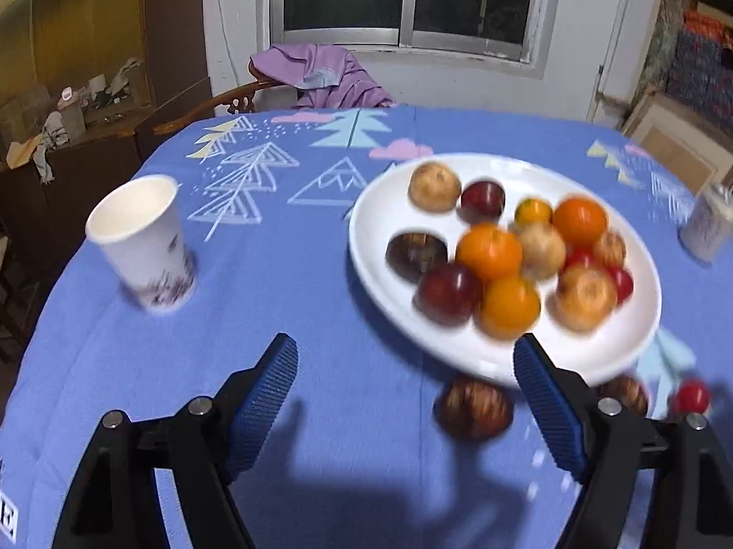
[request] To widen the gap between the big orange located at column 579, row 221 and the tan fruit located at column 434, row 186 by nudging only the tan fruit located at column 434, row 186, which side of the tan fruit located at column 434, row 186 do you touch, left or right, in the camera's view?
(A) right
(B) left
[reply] (A)
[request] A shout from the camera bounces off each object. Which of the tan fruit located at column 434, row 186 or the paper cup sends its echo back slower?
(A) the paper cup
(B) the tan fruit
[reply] (B)
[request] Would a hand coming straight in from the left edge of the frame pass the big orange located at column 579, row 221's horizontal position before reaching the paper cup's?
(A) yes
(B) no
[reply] (B)
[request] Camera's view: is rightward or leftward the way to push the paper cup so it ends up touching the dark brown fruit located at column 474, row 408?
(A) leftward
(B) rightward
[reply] (B)
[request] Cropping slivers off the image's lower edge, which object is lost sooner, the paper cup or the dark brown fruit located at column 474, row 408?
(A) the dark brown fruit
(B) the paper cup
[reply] (A)
